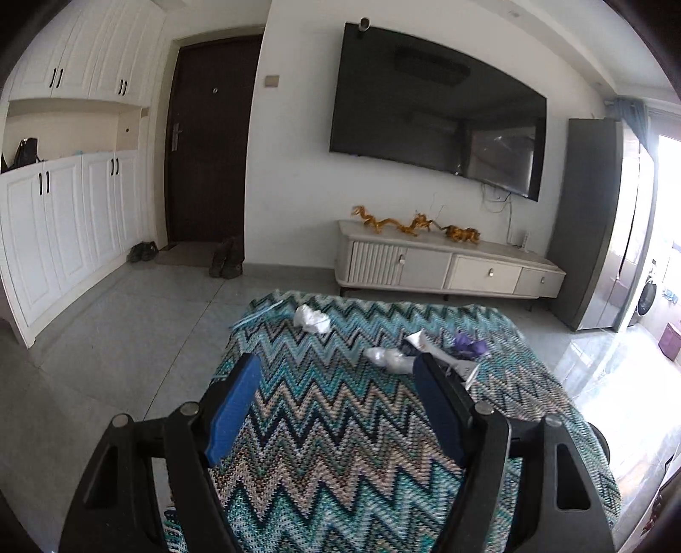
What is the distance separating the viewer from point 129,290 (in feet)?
4.36

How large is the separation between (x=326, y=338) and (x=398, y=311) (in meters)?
0.18

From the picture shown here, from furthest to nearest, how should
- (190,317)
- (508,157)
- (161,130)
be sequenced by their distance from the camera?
1. (161,130)
2. (508,157)
3. (190,317)

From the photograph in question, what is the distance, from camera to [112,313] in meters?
1.10

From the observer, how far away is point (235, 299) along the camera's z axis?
1.41 metres

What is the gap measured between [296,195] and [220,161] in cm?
98.0

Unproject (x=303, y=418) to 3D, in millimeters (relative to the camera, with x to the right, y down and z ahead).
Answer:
(-41, 159, 286)

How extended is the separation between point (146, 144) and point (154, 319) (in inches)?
62.22

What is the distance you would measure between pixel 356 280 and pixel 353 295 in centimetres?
10.2

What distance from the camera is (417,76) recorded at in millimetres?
1109

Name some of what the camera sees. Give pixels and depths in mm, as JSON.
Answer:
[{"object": "zigzag worktop", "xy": [340, 468], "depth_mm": 230}]

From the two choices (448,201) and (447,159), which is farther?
(448,201)

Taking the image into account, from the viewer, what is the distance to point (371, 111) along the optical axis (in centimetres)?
120.7

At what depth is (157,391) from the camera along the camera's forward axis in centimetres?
75.6

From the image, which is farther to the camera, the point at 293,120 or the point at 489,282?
the point at 489,282

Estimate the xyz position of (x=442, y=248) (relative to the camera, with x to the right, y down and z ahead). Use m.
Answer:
(0.592, -0.215, 1.374)

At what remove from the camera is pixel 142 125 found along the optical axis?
4.673ft

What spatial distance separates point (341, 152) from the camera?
1309 mm
